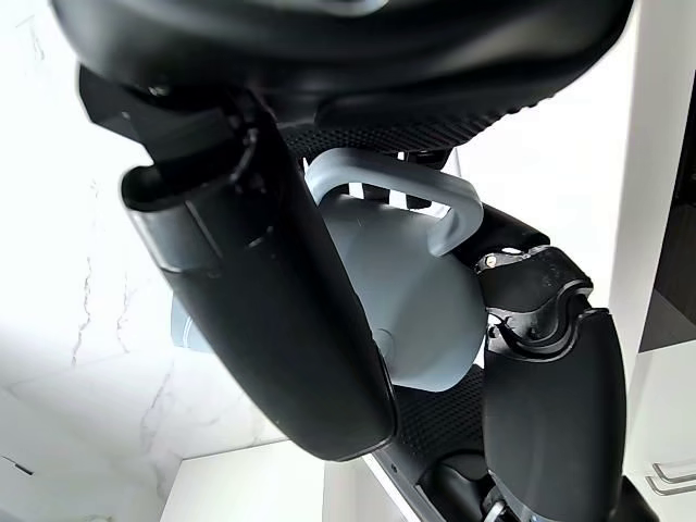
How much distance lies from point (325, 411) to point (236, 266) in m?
0.04

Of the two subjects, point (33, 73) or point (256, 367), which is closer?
point (256, 367)

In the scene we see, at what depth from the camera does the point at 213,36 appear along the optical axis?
4.6 cm

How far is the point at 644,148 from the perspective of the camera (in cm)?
23.9

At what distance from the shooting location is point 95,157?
2.385 feet

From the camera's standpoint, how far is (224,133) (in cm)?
5.5

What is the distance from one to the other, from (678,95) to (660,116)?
0.050 feet

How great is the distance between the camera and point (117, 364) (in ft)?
3.56

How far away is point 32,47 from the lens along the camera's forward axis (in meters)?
0.63

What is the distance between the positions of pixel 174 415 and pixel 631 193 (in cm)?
143.5

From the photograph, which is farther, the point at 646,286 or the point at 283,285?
the point at 646,286

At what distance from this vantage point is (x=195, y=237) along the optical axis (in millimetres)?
57

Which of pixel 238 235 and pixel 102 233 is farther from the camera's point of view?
pixel 102 233

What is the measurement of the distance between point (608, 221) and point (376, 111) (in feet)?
1.01

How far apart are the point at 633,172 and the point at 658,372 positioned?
0.35 metres

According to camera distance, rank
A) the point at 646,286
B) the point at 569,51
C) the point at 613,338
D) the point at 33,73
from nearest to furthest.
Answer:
1. the point at 569,51
2. the point at 613,338
3. the point at 646,286
4. the point at 33,73

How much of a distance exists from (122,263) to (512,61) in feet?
3.36

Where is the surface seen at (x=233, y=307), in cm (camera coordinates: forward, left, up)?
(6.3, 2.2, -0.7)

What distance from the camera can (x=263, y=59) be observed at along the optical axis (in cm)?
5.0

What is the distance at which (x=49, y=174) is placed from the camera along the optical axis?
2.458ft

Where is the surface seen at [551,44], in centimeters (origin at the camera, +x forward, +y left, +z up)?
(5.3, -3.3, 3.6)

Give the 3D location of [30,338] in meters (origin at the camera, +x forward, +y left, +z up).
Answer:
(1.033, 1.008, -0.222)

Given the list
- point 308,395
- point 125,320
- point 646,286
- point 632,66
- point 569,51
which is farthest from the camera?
point 125,320
